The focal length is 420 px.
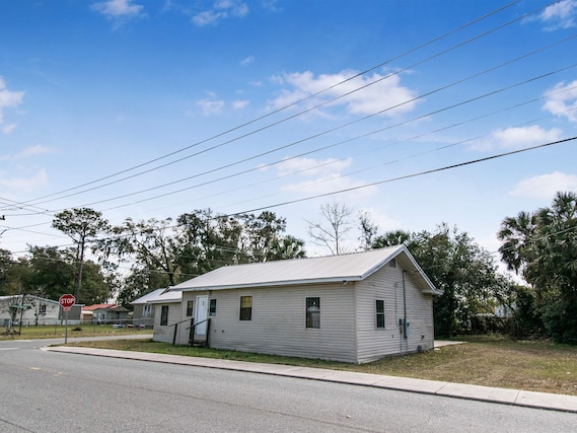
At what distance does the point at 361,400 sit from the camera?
8098mm

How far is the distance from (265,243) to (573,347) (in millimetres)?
35174

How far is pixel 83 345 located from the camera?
66.8 ft

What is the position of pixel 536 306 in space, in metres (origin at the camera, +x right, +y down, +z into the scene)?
(14.46, 5.26, 24.12)

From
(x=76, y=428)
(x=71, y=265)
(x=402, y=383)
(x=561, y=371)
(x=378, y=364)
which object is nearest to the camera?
(x=76, y=428)

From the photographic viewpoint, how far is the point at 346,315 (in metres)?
14.6

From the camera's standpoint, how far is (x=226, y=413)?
6661mm

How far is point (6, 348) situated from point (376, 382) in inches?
680

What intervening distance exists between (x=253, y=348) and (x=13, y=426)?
12054 millimetres

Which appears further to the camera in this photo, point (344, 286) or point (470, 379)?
point (344, 286)

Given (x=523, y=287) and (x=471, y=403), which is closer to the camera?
(x=471, y=403)

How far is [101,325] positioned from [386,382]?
5132cm

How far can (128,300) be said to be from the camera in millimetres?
59401

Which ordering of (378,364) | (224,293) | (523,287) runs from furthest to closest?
(523,287) > (224,293) > (378,364)

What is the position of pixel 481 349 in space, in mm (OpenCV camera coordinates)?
(8946, 6173, 19270)

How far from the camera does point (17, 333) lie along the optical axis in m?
30.9

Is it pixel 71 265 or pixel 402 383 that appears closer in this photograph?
pixel 402 383

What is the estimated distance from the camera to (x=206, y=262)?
4873cm

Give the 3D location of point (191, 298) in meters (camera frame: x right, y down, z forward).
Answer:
(-4.99, 4.22, 21.49)

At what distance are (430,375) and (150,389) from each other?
7250 millimetres

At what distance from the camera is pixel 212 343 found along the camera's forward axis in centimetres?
1934

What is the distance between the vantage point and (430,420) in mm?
6509

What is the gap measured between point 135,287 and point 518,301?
150ft
